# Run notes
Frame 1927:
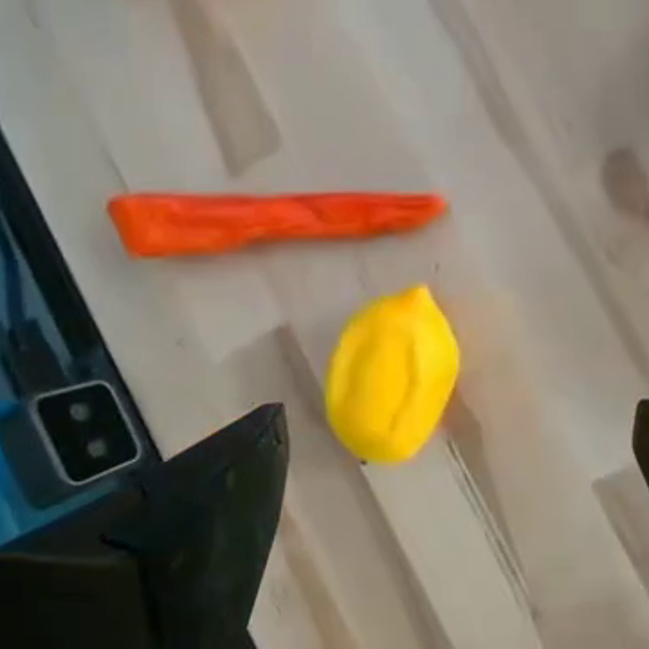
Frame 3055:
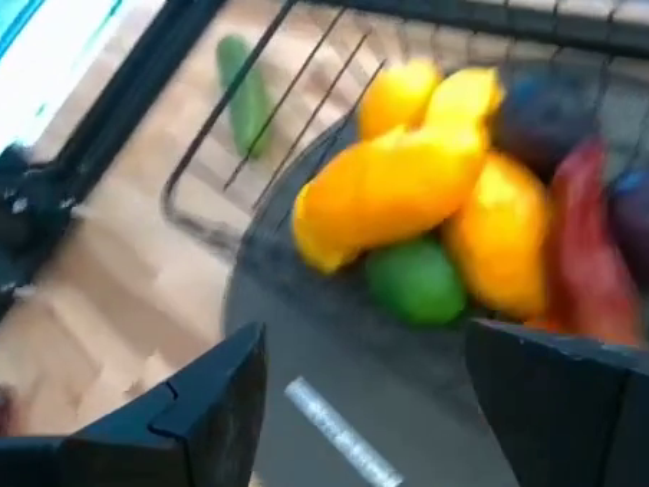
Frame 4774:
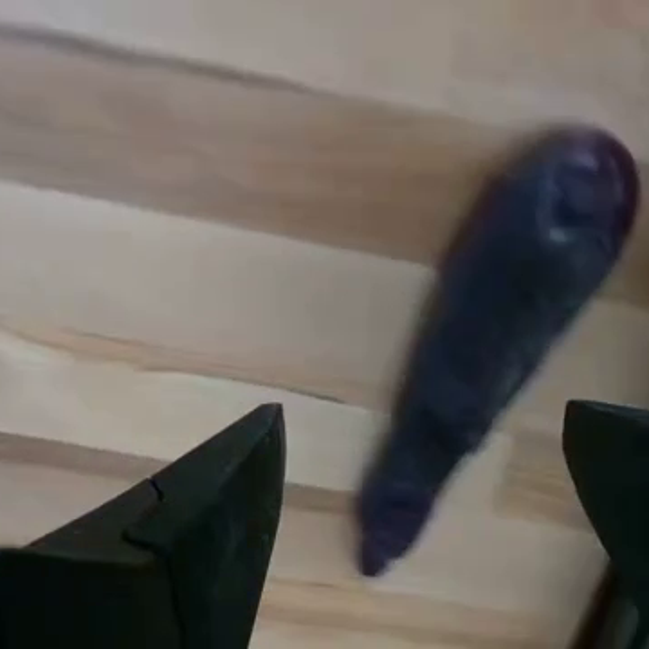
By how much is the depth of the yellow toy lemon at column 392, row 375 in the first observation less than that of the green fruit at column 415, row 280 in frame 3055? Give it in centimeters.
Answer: 5.7 cm
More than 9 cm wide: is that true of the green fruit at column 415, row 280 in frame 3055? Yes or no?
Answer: No
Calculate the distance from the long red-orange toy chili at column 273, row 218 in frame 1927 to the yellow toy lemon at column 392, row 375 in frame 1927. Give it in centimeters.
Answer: 8.8 cm
